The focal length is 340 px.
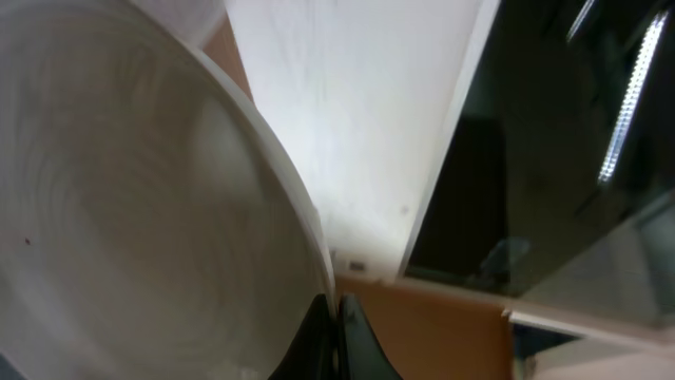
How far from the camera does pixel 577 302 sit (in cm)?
109.7

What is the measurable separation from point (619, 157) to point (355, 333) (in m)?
1.028

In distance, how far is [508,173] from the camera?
0.939 meters

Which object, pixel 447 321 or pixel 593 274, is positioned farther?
pixel 447 321

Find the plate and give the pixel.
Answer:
[138,211]

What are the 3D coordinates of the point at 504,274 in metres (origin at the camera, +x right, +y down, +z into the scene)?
(0.557, 0.284, 1.147)

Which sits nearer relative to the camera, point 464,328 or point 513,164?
point 513,164

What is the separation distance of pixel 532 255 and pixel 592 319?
31.9cm

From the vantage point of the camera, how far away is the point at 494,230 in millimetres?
1056

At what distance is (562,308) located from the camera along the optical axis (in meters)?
1.137

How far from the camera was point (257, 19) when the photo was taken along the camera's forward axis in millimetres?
508

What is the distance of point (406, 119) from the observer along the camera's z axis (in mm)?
612

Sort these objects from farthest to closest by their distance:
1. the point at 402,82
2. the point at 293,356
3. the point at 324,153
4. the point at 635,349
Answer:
the point at 635,349, the point at 324,153, the point at 402,82, the point at 293,356

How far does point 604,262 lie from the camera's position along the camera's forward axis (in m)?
0.986

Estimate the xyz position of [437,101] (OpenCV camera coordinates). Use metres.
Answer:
(0.162, -0.146, 0.565)

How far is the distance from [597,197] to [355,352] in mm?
1077

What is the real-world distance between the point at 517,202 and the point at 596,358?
1.846 feet

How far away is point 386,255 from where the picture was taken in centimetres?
111.0
